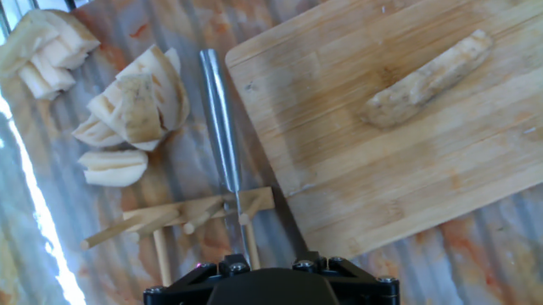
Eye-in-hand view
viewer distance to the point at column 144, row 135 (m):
0.359
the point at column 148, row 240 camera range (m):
0.415
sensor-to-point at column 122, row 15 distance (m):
0.409
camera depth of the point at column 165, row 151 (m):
0.409
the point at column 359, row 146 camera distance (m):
0.369
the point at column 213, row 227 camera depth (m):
0.405
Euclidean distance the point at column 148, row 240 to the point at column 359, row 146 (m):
0.243
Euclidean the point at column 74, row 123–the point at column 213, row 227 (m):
0.190
